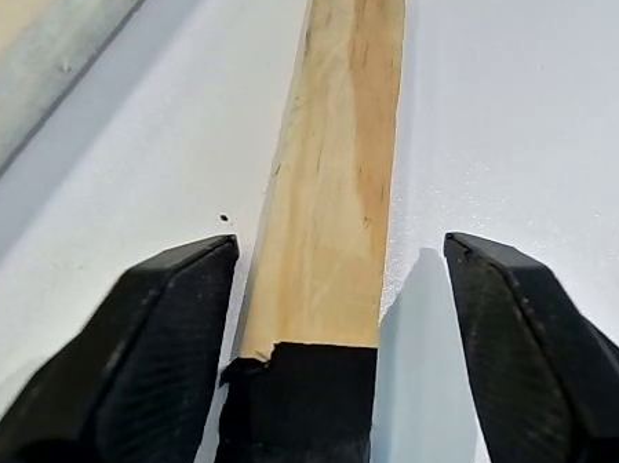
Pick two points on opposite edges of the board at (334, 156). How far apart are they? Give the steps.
Real size ≈ 2.9 cm
Edges: (278, 151), (392, 163)
Size in the image = √((392 − 278)² + (163 − 151)²) = 115 px
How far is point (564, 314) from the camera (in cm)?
6.4
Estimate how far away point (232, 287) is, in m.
0.108
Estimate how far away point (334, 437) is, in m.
0.075
